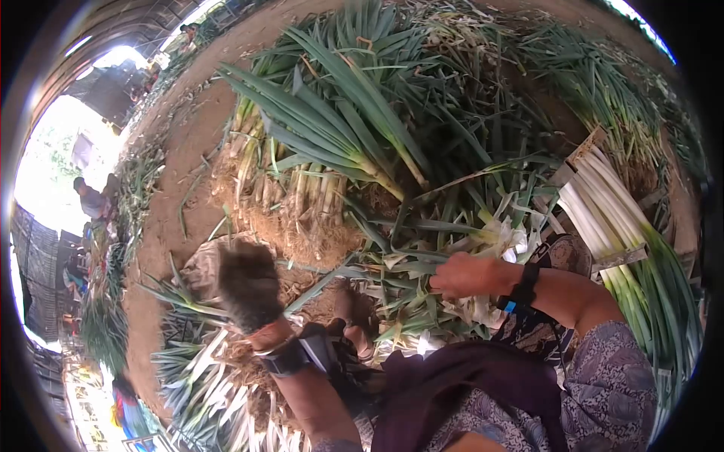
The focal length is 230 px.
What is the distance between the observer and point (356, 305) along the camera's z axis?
74.5 cm

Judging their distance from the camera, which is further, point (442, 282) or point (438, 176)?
point (438, 176)

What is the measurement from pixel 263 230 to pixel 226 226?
386 millimetres

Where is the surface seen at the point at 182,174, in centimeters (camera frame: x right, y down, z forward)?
(-131.2, -43.9, 125.5)

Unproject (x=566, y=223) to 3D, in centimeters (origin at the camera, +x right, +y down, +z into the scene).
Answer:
(68.7, -4.1, 56.5)

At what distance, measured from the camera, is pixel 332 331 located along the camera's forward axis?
0.47m

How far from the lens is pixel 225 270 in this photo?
25.0 cm

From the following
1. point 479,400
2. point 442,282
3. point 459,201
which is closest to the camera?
point 479,400

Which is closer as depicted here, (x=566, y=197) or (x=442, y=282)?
(x=442, y=282)

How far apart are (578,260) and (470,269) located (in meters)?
0.19

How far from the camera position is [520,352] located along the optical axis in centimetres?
29.4

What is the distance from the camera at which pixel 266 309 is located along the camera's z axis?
0.821 ft

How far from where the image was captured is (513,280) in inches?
10.89

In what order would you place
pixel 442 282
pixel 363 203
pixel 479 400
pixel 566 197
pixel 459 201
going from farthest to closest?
1. pixel 363 203
2. pixel 459 201
3. pixel 566 197
4. pixel 442 282
5. pixel 479 400

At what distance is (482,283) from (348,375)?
258 mm

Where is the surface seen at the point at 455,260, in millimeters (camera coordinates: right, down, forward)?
(156, 43, 373)

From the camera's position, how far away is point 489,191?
1.986 ft

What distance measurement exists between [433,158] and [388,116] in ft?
0.72

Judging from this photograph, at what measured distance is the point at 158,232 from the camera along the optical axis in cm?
129.3

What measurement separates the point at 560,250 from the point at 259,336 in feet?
1.46

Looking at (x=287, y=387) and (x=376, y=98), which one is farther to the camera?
(x=376, y=98)

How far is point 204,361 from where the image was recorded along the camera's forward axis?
714mm

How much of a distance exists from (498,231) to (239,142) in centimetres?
85.5
